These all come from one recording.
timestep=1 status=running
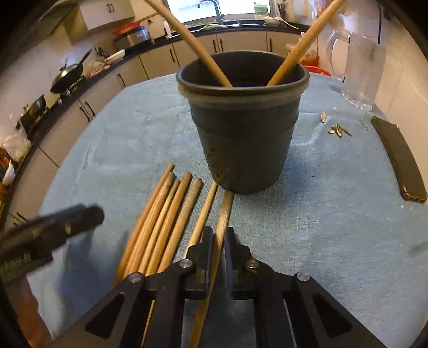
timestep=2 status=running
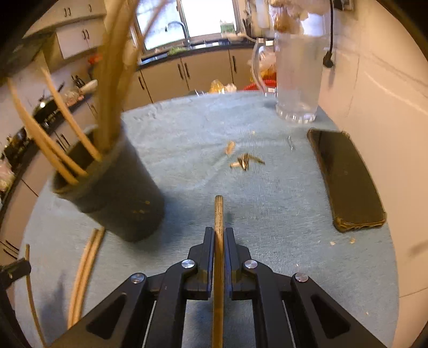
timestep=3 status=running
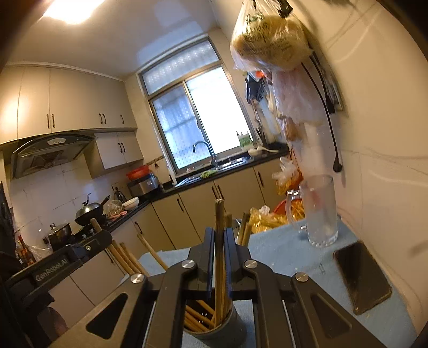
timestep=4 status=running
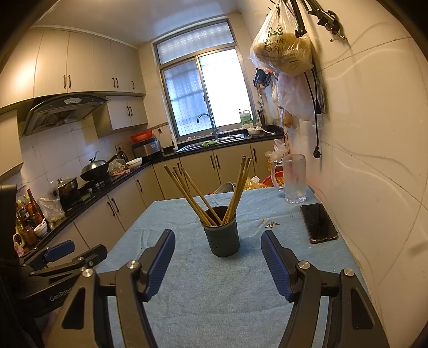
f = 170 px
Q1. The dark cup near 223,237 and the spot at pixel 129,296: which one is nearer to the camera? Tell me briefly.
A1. Going with the spot at pixel 129,296.

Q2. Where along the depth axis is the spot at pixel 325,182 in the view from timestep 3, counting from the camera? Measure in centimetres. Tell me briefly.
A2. Maybe 30.0 cm.

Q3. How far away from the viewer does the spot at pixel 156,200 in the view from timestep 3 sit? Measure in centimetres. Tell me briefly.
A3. Estimated at 161.8 cm.

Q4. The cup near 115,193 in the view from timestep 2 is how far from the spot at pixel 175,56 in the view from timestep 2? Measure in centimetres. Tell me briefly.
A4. I'd say 133.0 cm.

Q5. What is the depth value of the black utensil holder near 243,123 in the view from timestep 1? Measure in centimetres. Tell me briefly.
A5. About 7.9 cm from the camera.

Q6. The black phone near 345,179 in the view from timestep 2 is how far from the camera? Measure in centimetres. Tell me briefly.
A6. Roughly 15.4 cm.

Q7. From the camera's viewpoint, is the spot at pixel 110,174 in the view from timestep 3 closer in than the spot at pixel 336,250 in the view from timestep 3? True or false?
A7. False

